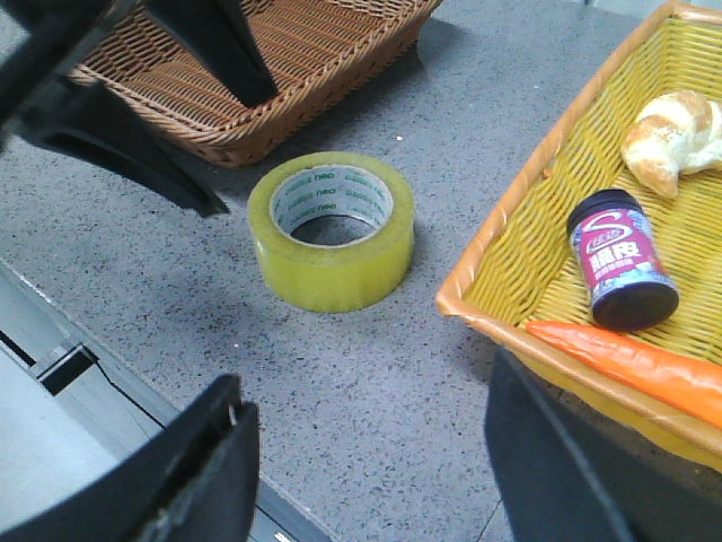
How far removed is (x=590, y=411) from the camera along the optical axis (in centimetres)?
31.7

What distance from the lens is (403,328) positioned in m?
0.360

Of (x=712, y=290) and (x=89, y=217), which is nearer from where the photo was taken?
(x=712, y=290)

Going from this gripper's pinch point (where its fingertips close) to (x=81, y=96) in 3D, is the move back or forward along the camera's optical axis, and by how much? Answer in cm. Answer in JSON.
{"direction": "forward", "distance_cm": 10.5}

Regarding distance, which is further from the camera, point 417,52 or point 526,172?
point 417,52

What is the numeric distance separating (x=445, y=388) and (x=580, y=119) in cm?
22.6

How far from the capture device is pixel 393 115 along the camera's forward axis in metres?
0.516

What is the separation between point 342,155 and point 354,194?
30 mm

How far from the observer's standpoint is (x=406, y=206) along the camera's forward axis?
1.204ft

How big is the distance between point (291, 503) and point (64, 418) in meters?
1.080

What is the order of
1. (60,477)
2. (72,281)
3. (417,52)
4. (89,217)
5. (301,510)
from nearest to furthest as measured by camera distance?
(301,510), (72,281), (89,217), (417,52), (60,477)

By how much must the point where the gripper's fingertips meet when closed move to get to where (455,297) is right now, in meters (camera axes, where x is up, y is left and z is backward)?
(0.011, -0.048, -0.172)

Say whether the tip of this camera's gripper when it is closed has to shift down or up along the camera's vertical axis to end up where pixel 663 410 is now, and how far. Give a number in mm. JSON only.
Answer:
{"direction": "down", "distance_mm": 36}

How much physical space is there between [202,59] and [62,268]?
0.211 meters

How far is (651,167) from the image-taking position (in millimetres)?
405

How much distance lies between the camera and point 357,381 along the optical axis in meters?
0.335

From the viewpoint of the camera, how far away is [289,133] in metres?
0.464

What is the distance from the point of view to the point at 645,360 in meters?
0.296

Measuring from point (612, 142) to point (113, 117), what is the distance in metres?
0.360

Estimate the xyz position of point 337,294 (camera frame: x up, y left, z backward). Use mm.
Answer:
(-23, 13, -354)

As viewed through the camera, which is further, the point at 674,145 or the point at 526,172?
the point at 674,145

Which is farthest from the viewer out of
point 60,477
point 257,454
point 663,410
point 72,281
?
point 60,477

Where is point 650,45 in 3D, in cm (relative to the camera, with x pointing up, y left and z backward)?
(17.4, -24.0, -46.0)

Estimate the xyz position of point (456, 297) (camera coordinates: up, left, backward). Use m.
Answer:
(-0.021, -0.051, -0.289)

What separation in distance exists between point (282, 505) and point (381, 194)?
20.5 cm

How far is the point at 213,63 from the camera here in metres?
0.275

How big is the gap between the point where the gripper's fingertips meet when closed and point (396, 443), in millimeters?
205
